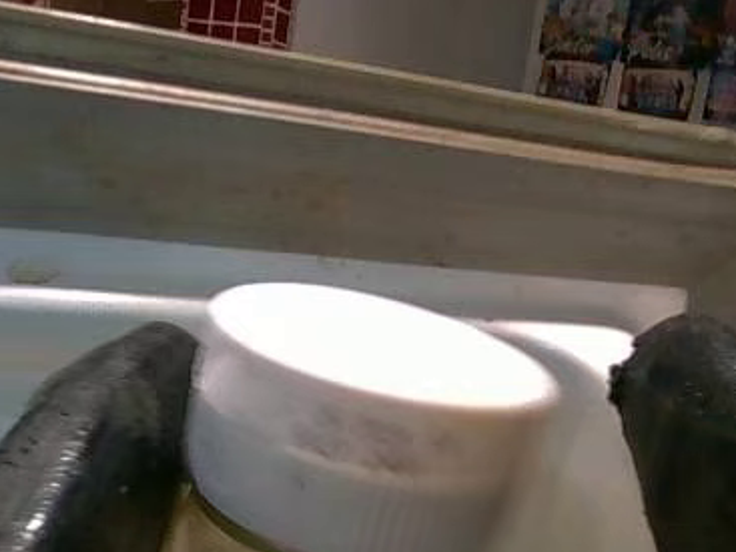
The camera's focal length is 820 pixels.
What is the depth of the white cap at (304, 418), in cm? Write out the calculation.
Physical size ≈ 3.4 cm
Endpoints: (193, 389), (510, 472)
Size in the image = √((510 - 193)² + (472 - 389)²) = 328 px
Distance from the camera = focal length × physical size / size in the image = 820 × 3.4 / 328 = 8.5 cm
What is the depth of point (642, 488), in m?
0.087
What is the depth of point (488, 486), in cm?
8.3
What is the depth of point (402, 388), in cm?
8.2
